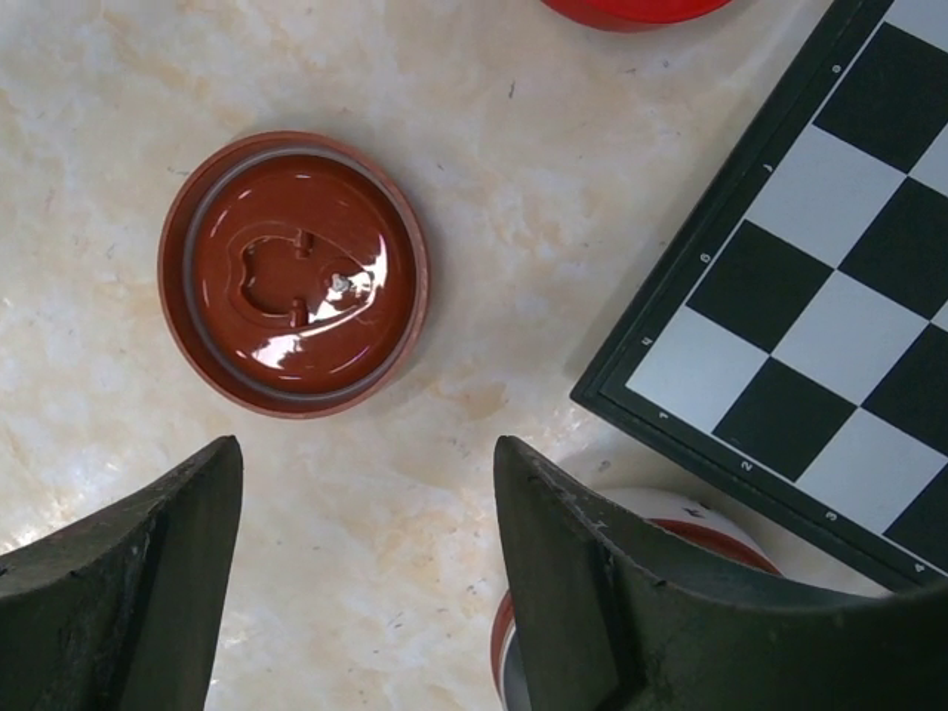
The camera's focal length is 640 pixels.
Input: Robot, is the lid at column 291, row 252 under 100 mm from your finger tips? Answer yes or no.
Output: No
